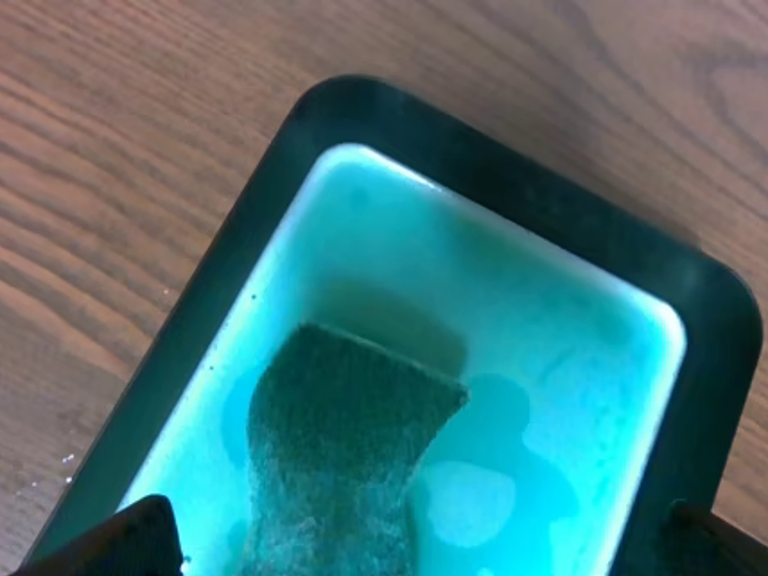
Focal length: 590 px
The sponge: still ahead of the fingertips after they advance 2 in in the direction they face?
Yes.
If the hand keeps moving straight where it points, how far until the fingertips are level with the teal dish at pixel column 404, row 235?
Approx. 6 in.
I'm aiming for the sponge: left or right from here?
Left.
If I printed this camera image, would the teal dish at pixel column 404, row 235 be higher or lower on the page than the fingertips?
Higher.
